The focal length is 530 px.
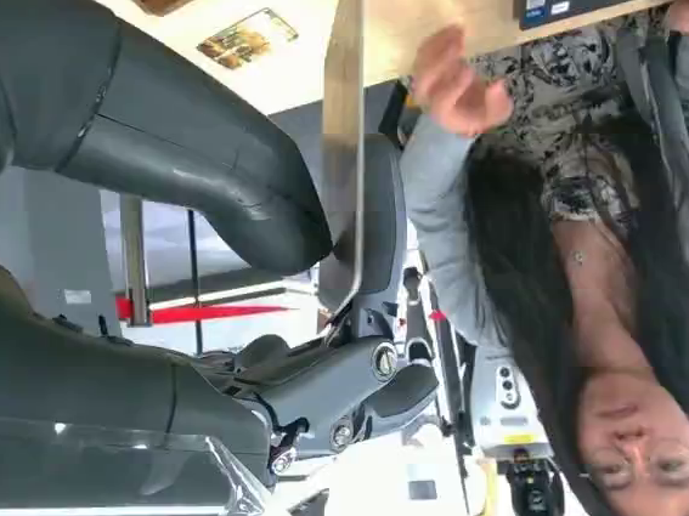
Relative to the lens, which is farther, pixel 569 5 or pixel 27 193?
pixel 27 193

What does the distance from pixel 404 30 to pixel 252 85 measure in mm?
169

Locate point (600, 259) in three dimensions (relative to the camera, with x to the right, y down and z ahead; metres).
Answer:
(0.285, 0.001, 0.591)

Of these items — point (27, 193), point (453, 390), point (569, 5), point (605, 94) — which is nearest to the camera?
point (569, 5)

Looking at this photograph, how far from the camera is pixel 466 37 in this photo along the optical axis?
1.738 feet

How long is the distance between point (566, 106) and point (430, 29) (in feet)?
0.723

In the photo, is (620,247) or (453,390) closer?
(620,247)

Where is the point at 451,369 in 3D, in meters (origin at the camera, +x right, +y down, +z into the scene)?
(0.385, 0.405, 1.916)

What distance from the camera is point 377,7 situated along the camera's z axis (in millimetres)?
464

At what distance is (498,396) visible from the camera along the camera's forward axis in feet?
5.662

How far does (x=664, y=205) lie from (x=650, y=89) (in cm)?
13.0

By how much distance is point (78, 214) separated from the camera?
115.1 cm

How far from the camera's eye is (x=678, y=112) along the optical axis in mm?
572

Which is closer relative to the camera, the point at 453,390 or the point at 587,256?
the point at 587,256

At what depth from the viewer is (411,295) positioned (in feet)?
6.638

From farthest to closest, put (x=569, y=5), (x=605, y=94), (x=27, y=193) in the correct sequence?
(x=27, y=193) → (x=605, y=94) → (x=569, y=5)

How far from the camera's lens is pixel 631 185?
1.925 feet

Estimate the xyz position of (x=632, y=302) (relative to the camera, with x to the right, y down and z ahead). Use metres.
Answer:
(0.314, 0.049, 0.580)

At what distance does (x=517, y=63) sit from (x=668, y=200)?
236 millimetres

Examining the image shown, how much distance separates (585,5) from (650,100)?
6.13 inches

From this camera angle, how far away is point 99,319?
1.126m

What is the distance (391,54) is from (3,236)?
93.2 cm

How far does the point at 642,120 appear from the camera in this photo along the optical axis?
59.4cm
